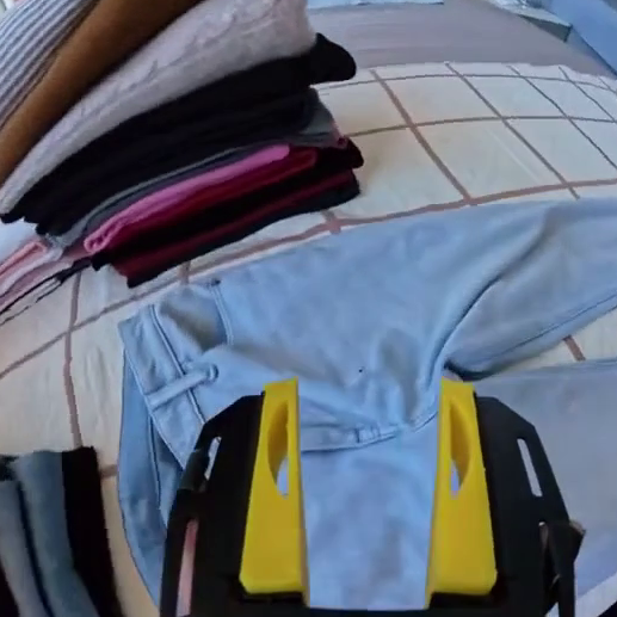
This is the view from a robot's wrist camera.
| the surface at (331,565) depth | 23.9cm |
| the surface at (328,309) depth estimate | 37.7cm |
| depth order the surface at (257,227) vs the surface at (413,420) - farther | the surface at (257,227) |
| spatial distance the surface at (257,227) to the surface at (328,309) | 17.2cm |
